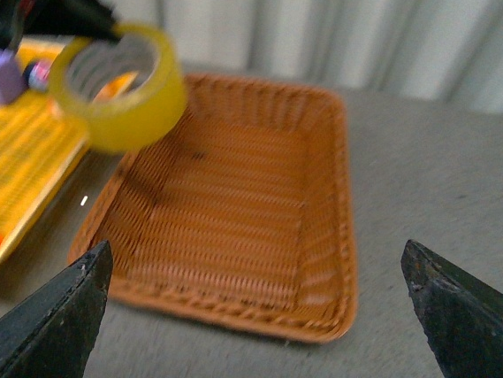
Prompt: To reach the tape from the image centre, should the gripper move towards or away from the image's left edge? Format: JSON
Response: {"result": "towards"}

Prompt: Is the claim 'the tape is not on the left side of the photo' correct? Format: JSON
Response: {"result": "no"}

